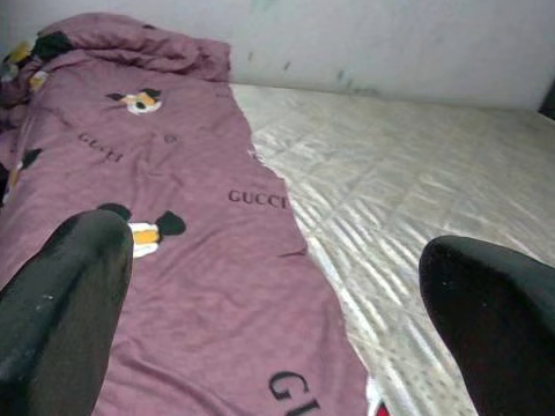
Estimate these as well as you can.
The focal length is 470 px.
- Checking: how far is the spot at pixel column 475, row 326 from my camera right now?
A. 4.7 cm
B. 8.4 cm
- B
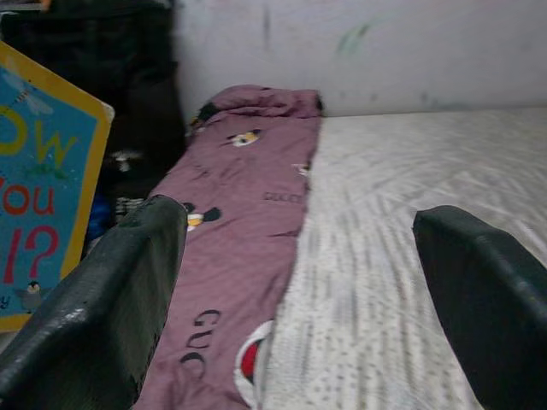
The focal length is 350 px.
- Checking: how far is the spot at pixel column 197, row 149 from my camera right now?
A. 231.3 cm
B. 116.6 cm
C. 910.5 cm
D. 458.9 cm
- B
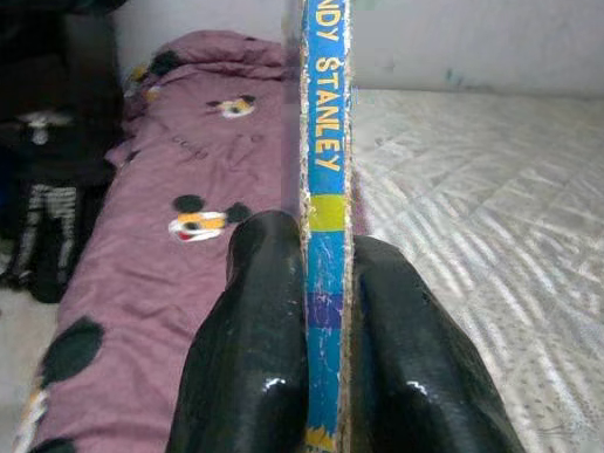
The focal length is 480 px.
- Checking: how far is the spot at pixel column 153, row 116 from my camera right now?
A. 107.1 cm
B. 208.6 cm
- A
